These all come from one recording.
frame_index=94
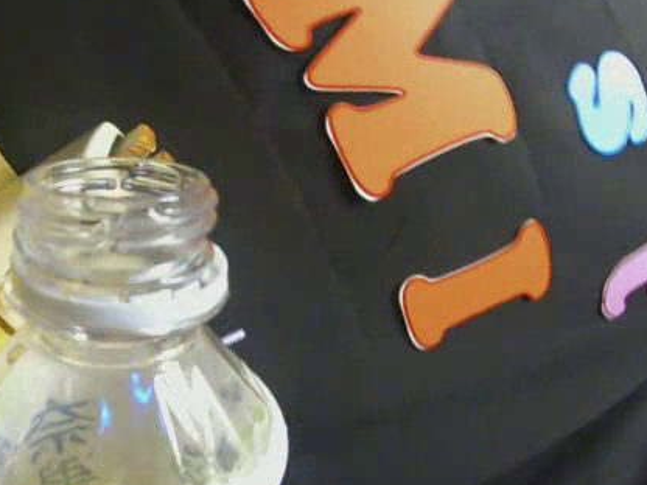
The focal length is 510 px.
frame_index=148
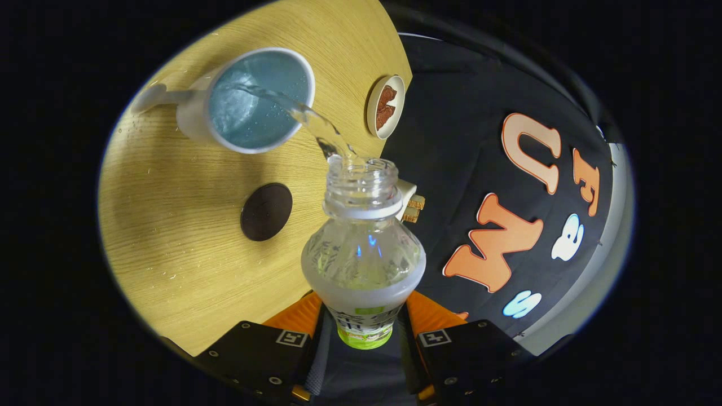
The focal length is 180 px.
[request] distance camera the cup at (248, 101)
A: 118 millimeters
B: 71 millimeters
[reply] A
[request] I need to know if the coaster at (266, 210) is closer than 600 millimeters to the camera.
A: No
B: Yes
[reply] B
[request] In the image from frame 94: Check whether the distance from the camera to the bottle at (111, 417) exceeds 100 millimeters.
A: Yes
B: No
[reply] B
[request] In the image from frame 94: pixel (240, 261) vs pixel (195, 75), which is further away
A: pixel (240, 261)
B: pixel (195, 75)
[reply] A
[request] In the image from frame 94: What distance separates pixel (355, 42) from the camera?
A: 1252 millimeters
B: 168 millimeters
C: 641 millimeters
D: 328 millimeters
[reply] C
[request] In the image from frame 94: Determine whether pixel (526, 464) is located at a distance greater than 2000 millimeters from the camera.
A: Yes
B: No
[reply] B
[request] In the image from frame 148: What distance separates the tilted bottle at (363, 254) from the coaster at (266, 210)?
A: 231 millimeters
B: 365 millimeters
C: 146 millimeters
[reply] A
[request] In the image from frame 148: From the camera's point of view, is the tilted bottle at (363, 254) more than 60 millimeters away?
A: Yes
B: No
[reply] A
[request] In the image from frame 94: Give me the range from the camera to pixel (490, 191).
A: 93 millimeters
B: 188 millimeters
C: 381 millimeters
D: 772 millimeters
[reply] D
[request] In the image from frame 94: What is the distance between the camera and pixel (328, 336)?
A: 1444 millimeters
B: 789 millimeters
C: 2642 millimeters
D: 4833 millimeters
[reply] B
